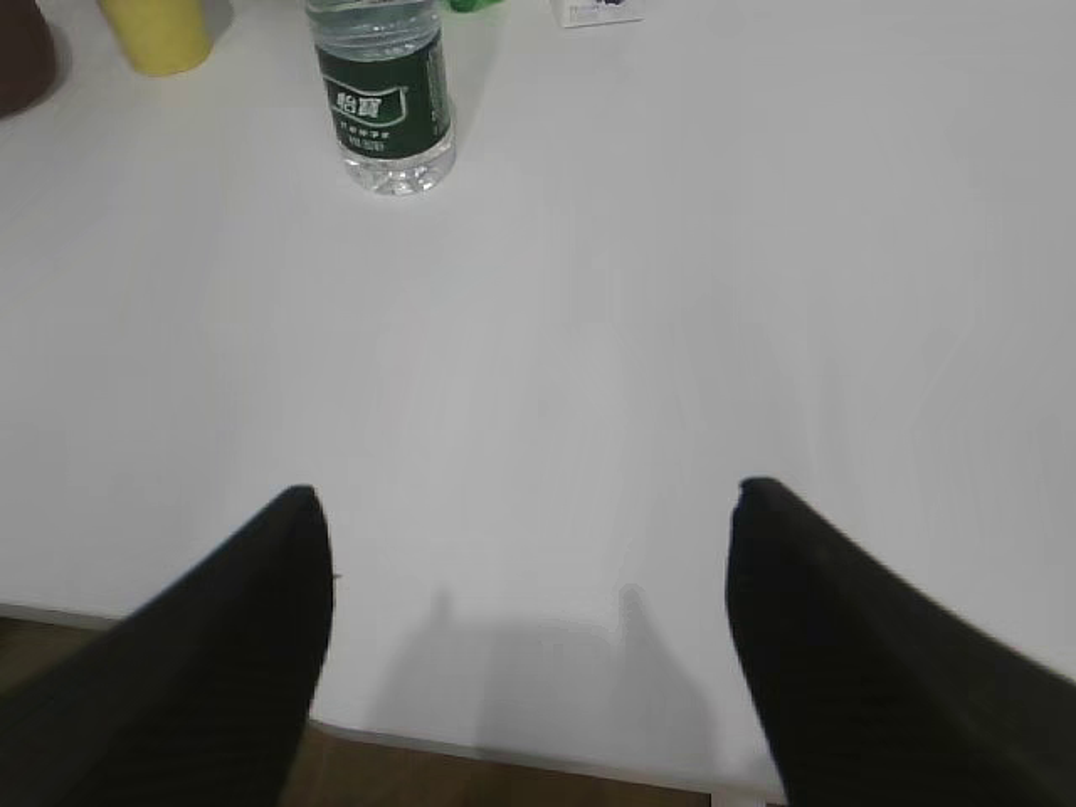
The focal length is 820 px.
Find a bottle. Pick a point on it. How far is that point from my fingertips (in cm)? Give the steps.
Where the fingertips would meet: pixel (533, 546), depth ≈ 12.1 cm
Bottle: pixel (379, 46), depth ≈ 35.4 cm
Forward = object depth - fingertip depth = 35.4 - 12.1 = 23.3 cm
Right of the fingertips ≈ -6.8 cm
Down from the fingertips ≈ -16.5 cm
Total distance = sqrt(forward^2 + right^2 + down^2) = sqrt(23.3^2 + (-6.8)^2 + (-16.5)^2) = 29.3 cm
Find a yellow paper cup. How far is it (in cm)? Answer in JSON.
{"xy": [162, 34], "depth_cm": 46.6}
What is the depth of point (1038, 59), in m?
0.466
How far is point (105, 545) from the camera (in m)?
0.309
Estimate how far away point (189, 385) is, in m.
0.352
